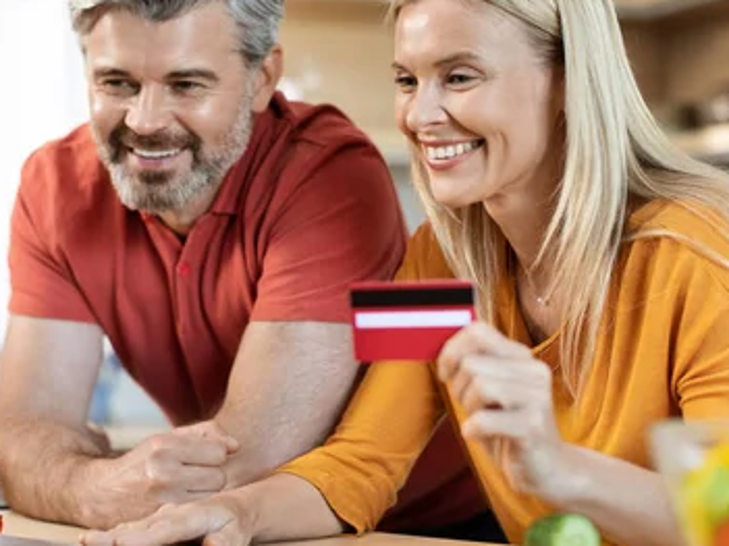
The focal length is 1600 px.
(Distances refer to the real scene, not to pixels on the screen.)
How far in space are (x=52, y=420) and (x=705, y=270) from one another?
0.91 m

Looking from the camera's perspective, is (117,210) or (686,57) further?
(686,57)

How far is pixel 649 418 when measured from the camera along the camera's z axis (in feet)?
5.34

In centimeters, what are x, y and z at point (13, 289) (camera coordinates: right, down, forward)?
(-49, 2, 220)

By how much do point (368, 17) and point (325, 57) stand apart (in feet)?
0.58

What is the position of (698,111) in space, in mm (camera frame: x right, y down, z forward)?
(909, -442, 4412)

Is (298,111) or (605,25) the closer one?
(605,25)

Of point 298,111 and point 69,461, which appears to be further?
point 298,111

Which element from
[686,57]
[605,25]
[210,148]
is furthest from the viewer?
[686,57]

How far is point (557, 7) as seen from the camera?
174cm

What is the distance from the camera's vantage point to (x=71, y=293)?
218 cm

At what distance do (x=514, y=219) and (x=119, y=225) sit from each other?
0.65 metres

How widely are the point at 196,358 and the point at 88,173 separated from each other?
1.01 ft

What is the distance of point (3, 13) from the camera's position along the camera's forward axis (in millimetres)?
4117

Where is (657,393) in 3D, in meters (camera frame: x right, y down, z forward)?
(0.29, 0.12, 1.62)

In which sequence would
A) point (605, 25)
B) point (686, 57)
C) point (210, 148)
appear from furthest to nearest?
point (686, 57), point (210, 148), point (605, 25)

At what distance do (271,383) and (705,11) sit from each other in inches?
119

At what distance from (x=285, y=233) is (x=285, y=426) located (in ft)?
0.96

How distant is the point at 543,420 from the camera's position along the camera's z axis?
4.36 feet

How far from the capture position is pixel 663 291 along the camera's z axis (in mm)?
1609

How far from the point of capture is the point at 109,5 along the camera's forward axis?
2.04m

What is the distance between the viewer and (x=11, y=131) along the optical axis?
413 cm

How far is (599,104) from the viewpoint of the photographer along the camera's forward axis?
1.72m
